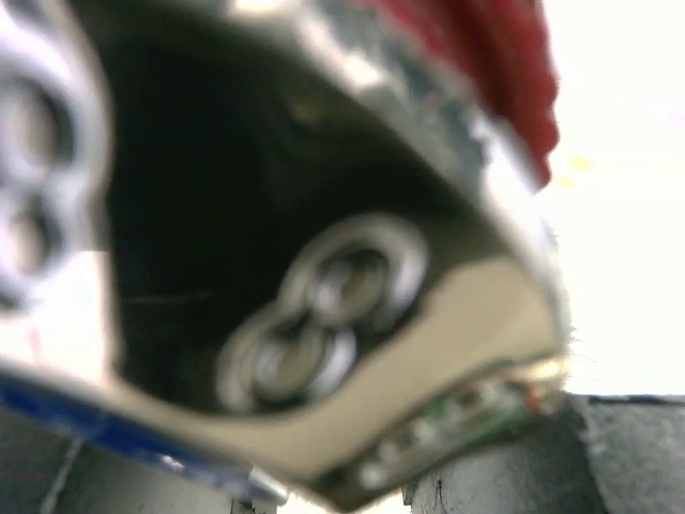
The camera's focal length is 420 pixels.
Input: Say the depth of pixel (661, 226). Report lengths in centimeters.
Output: ~43.1cm.
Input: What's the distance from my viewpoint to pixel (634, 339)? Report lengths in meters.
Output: ~0.360m.
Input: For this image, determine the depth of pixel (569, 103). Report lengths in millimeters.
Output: ~559mm.
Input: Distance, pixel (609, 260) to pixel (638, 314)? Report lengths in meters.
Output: ~0.060m.
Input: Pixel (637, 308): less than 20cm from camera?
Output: No.
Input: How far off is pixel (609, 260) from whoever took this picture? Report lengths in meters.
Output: ~0.408m.
